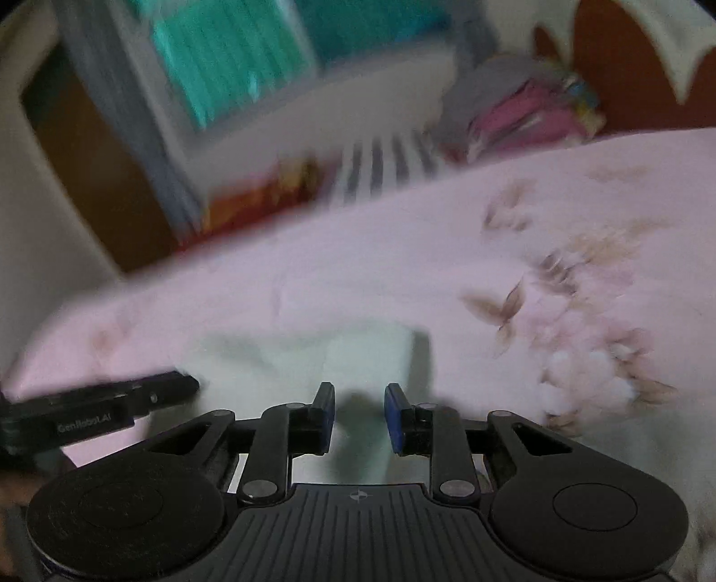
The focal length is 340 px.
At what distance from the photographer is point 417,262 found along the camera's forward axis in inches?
11.27

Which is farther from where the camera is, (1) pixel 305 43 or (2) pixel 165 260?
(2) pixel 165 260

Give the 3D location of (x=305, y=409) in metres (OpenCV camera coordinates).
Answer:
(-0.016, 0.036, 0.097)

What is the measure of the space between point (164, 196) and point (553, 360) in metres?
2.052

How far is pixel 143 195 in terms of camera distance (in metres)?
1.804

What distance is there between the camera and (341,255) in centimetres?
33.3

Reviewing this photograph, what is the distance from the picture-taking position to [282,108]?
1.565 metres

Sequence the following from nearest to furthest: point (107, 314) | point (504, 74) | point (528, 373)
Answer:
point (528, 373)
point (107, 314)
point (504, 74)

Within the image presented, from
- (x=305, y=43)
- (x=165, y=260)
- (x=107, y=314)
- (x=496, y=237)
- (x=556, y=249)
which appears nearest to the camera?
(x=556, y=249)

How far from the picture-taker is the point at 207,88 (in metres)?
1.519

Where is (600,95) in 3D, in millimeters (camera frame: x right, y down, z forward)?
(869, -725, 825)

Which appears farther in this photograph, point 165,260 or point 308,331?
point 165,260

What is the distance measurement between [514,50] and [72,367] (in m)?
1.776

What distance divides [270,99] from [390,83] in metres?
0.626

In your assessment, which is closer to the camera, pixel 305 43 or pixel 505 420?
pixel 505 420

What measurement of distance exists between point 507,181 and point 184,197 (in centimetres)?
190.0

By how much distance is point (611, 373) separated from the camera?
5.91 inches

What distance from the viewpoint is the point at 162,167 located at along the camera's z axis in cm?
162.2

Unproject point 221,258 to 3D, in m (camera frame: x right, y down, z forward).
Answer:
(-0.190, -0.046, 0.442)

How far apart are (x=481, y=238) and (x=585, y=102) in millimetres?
1086

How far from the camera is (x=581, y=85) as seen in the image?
820mm

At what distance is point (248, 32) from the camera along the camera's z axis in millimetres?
1334

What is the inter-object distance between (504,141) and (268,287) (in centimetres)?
97.5
